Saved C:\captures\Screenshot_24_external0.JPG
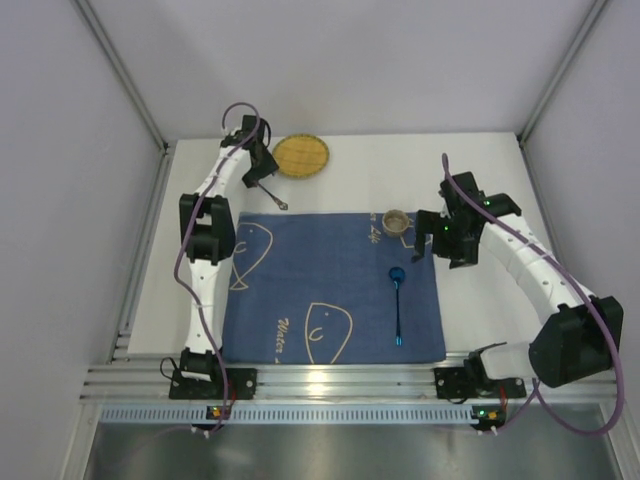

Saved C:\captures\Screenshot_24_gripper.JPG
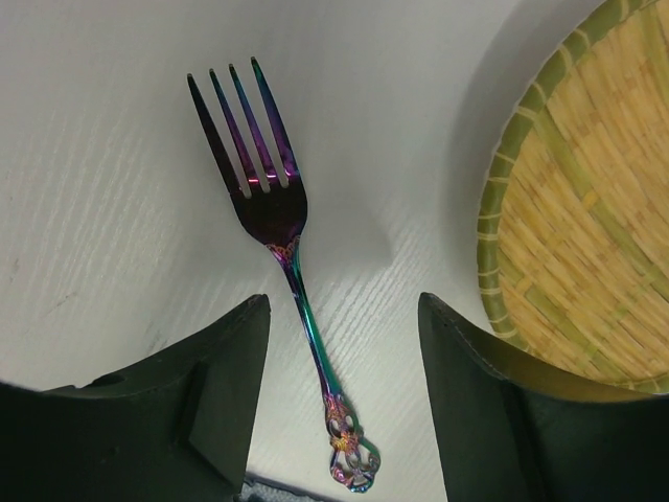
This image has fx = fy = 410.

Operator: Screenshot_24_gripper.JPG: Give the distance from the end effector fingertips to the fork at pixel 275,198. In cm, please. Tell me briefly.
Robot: About 4.6 cm.
